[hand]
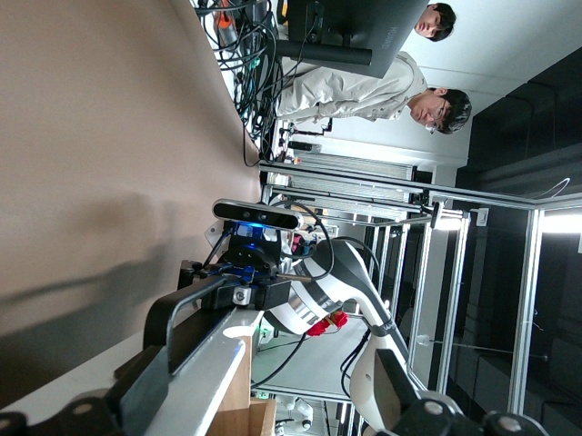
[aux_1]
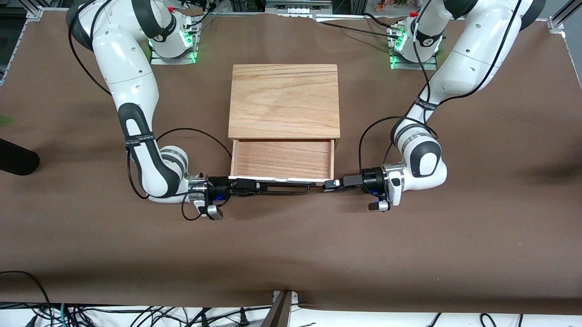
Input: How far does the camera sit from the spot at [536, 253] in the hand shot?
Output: 1.433 metres.
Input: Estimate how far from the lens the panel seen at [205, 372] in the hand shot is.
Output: 0.187 metres.
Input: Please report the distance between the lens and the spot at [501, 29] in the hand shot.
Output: 3.233 metres.
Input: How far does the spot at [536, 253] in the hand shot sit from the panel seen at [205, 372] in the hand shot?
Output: 1.623 metres.
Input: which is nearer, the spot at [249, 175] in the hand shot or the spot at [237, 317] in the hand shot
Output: The spot at [237, 317] in the hand shot.
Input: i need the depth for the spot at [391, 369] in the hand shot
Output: 0.129 metres.
